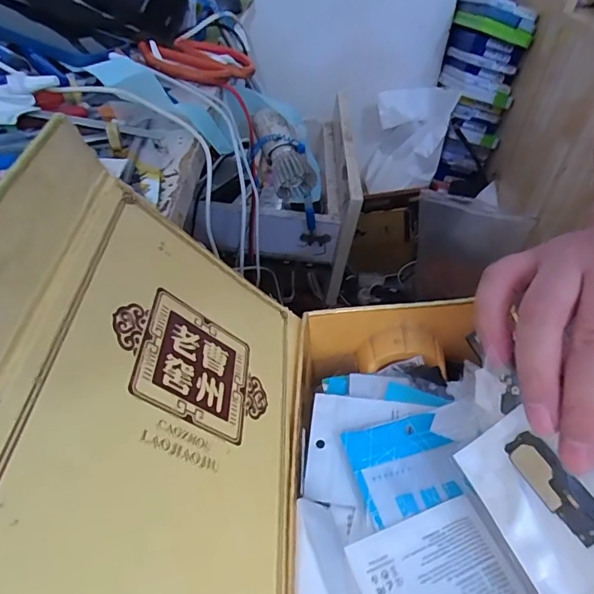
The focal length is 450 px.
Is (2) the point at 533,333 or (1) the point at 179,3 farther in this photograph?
(1) the point at 179,3

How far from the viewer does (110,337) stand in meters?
0.202

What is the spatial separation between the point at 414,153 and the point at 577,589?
2.719 feet

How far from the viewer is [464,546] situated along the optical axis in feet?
0.790

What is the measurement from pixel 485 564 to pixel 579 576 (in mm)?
51

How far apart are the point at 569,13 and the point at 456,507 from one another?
809mm

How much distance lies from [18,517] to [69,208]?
13.3 cm

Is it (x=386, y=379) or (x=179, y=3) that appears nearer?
(x=386, y=379)

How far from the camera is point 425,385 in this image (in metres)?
0.316

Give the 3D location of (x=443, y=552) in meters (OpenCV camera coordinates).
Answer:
(0.077, 0.134, 0.239)

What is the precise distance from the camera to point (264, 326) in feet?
0.988

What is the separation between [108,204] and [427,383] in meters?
0.233

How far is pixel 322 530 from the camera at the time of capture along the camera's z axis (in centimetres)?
23.8

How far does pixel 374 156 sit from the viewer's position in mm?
1102

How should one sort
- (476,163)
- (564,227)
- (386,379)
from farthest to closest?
(476,163) > (564,227) > (386,379)

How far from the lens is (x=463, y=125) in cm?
91.6

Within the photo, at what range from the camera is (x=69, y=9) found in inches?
20.13

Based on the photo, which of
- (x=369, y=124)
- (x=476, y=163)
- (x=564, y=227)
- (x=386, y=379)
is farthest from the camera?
(x=369, y=124)

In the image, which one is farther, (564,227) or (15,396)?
(564,227)

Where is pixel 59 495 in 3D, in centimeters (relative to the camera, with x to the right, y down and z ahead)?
(-8.1, 6.7, 15.4)

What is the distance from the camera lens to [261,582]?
0.674 feet

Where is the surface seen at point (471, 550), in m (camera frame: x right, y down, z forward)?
(0.092, 0.134, 0.240)

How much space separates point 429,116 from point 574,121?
1.134 ft
